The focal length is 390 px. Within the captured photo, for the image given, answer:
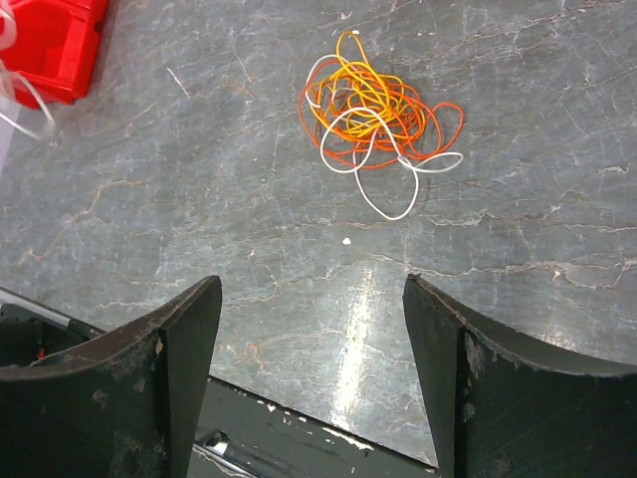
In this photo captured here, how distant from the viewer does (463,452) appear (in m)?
0.093

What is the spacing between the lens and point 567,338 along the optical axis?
0.253m

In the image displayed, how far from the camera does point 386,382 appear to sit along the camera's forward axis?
0.983 feet

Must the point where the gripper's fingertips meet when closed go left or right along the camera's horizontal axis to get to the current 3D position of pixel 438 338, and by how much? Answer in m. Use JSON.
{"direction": "right", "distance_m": 0.037}

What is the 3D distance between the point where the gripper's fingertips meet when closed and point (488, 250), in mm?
186

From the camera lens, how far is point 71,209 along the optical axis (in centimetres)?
52.8

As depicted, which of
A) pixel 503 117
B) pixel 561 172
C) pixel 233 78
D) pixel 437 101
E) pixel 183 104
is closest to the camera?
pixel 561 172

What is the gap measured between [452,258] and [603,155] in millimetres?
121

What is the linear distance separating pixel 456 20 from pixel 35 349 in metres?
0.583

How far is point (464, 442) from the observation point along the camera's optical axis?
9.3 centimetres

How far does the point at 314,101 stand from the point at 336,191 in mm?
98

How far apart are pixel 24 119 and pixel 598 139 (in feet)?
2.563

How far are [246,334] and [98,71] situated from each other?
0.460 m

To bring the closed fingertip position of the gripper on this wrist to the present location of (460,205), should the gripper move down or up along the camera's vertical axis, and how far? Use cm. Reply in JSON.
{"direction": "up", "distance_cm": 4.4}

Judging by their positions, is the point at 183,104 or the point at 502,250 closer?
the point at 502,250

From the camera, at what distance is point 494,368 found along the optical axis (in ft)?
0.252

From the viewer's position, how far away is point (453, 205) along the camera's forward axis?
0.986 feet

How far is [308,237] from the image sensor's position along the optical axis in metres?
0.353

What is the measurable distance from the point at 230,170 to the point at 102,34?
363 mm

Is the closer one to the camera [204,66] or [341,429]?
[341,429]

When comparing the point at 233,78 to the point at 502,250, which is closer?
the point at 502,250

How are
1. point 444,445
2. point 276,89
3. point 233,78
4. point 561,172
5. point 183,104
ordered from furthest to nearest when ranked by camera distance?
point 183,104 → point 233,78 → point 276,89 → point 561,172 → point 444,445

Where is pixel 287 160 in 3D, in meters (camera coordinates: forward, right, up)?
(0.379, -0.029, 0.077)

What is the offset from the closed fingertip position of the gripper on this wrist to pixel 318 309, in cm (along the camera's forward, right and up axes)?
(18.7, 0.4, -4.2)

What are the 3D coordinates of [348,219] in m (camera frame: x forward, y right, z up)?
(0.338, 0.028, 0.017)

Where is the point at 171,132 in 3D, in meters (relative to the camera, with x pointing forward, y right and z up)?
(0.462, -0.173, 0.127)

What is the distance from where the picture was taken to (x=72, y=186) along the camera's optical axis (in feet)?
1.759
